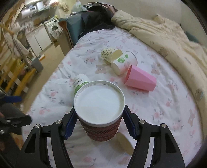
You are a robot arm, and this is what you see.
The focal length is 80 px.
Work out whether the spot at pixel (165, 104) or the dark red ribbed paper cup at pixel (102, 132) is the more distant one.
spot at pixel (165, 104)
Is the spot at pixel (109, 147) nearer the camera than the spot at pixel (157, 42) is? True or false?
True
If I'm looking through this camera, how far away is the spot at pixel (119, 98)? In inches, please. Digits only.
4
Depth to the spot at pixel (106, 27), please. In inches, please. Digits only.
26
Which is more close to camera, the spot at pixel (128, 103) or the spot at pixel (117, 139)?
spot at pixel (117, 139)
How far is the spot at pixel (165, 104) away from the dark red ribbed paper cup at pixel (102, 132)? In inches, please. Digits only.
9
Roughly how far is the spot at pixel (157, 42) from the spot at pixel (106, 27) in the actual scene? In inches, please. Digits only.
22
